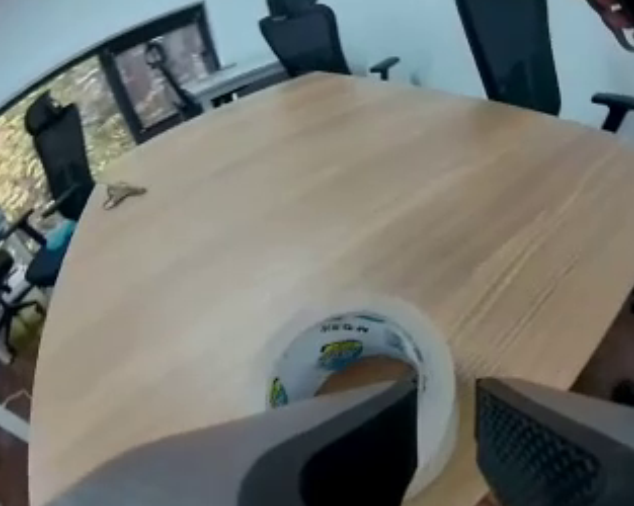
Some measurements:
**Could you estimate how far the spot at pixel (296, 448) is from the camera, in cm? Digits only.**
7

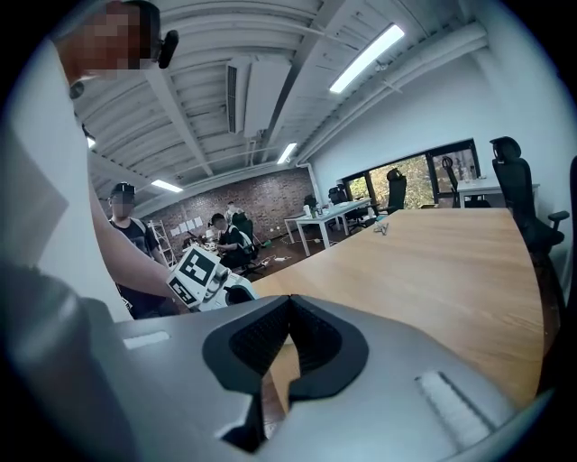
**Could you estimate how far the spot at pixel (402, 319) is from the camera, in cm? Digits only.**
20

